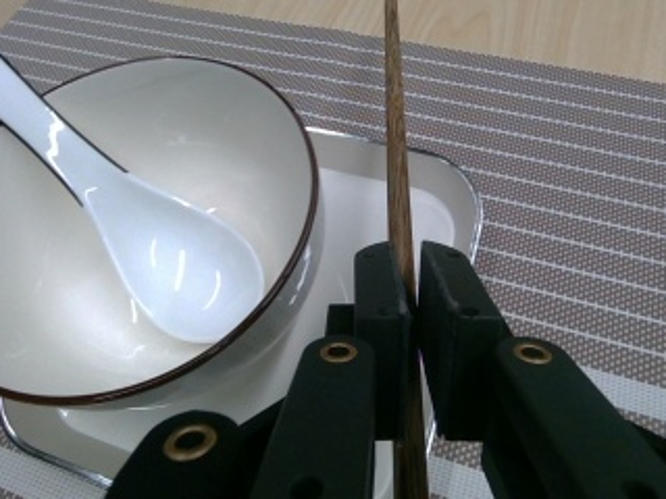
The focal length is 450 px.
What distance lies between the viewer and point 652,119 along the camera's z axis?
0.202 metres

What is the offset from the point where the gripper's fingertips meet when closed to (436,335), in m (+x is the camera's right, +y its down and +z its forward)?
(0.002, 0.009, -0.028)

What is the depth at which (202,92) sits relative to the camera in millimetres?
161

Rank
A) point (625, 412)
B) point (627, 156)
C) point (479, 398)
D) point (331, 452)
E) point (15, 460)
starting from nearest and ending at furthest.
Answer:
1. point (331, 452)
2. point (479, 398)
3. point (625, 412)
4. point (15, 460)
5. point (627, 156)

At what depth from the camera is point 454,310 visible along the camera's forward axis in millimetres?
76

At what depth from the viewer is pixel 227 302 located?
0.541ft

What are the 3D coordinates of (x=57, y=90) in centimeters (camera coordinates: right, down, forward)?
(-9.3, -5.4, 16.0)

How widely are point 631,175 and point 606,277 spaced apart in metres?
0.053

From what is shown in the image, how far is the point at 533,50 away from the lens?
232 mm

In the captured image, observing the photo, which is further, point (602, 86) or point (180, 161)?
point (602, 86)

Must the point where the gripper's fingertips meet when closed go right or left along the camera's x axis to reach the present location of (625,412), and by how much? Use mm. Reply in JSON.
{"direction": "right", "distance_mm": 85}

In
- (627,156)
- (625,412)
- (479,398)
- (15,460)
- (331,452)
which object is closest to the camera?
(331,452)

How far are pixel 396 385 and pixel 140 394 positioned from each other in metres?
0.066

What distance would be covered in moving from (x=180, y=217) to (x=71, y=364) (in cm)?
5.9

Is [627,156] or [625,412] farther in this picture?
[627,156]

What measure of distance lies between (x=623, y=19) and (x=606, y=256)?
14.9cm

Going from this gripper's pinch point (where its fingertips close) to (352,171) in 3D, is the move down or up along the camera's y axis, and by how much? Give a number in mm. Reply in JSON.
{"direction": "up", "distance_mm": 43}

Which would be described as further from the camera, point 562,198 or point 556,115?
point 556,115

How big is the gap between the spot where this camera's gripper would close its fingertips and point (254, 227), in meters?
0.090

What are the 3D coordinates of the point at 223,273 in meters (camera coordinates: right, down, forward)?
(-0.039, 0.009, 0.168)

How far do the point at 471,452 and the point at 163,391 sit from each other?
0.102 metres

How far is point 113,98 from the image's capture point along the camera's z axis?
6.42 inches

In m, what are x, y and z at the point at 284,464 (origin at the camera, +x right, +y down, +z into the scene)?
(-0.005, 0.024, 0.052)

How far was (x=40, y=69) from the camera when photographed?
276 mm

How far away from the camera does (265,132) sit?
159 mm

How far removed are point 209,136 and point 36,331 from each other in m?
0.086

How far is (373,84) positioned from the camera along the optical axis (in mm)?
235
